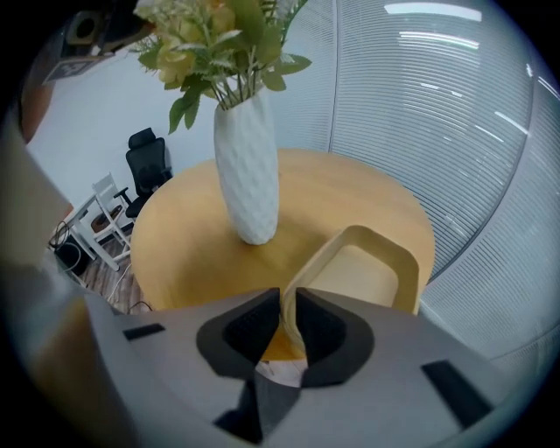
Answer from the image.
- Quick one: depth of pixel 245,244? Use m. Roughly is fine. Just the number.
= 0.20
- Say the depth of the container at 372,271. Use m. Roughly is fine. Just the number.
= 0.15
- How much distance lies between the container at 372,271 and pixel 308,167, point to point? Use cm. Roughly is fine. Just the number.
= 45
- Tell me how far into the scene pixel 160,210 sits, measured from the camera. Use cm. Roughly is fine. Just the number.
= 27
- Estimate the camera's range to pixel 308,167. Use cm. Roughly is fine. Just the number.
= 50
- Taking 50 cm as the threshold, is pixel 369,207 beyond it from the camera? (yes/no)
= No.
